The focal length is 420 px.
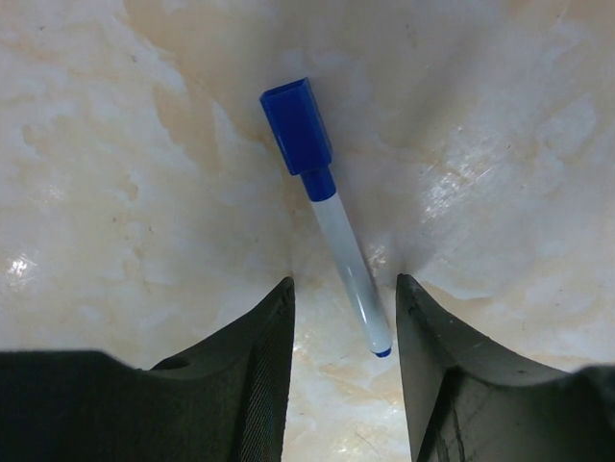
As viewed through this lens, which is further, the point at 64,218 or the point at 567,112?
the point at 64,218

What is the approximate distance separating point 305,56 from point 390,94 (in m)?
0.026

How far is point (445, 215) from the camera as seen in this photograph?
0.442 feet

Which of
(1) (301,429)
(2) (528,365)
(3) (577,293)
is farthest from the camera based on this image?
(1) (301,429)

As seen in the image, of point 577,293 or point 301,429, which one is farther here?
point 301,429

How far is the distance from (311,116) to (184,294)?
0.086 meters

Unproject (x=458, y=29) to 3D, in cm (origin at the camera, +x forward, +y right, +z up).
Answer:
(10.7, 4.0, 5.4)

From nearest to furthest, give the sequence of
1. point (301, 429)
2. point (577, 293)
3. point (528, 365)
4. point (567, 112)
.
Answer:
point (528, 365)
point (567, 112)
point (577, 293)
point (301, 429)

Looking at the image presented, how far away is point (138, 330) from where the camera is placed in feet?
0.565

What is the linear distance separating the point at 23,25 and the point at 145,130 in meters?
0.039

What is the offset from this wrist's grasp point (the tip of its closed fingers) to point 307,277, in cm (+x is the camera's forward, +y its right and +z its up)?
(0.4, -1.5, 0.2)

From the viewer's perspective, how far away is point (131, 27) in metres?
0.116

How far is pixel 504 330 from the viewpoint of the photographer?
157 millimetres

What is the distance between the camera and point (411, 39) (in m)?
0.110

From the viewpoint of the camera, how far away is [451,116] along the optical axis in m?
0.119

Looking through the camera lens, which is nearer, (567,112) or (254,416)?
(254,416)

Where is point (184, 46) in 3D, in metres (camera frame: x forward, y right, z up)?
(0.117, -0.033, 0.050)

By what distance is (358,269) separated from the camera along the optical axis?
14.6 centimetres

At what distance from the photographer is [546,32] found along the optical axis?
0.344ft

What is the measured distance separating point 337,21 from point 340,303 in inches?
3.77

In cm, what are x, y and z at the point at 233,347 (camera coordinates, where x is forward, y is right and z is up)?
(8.6, -1.5, -2.4)

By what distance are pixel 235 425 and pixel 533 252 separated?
0.388 feet

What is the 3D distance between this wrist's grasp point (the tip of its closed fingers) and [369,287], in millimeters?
8

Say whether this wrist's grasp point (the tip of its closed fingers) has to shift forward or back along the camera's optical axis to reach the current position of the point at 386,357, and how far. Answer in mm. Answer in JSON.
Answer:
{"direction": "forward", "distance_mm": 21}

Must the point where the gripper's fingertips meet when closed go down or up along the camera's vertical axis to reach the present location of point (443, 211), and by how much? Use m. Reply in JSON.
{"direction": "up", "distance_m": 0.026}

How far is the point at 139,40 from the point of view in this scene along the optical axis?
0.117m

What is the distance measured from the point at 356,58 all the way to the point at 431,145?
0.112 ft
